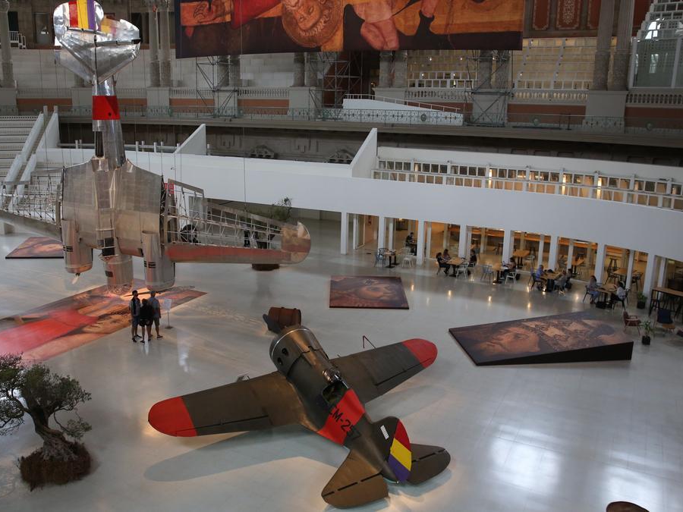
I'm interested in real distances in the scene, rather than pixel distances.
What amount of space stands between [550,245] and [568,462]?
10346 mm

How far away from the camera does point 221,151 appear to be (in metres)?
32.1

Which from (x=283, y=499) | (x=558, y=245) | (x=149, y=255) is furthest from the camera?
(x=558, y=245)

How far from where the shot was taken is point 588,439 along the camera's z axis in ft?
32.7

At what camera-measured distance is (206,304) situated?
1598cm

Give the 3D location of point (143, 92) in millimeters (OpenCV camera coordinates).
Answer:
(-11458, -9451, 35151)

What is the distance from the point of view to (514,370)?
12474mm

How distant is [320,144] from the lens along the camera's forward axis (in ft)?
97.4

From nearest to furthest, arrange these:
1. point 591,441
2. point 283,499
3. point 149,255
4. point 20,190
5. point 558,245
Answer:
point 283,499, point 591,441, point 149,255, point 558,245, point 20,190

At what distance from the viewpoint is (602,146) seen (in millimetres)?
23581

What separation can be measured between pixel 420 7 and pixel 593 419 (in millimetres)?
21031

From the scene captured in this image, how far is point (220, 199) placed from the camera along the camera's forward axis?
2483cm

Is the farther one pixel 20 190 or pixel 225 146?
pixel 225 146

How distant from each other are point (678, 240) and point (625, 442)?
24.7ft

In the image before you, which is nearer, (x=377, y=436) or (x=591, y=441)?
(x=377, y=436)

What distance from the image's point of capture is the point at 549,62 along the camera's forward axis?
30.7 meters

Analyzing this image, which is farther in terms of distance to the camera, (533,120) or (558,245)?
(533,120)

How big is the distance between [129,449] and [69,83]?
33.6 metres

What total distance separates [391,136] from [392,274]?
1085 cm

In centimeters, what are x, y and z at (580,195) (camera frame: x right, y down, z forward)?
(767, -195, 2011)

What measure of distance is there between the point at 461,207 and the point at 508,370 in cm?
766

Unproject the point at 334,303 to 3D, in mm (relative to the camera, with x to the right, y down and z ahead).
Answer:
(-195, 1226, 16021)

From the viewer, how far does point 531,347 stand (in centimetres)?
1306
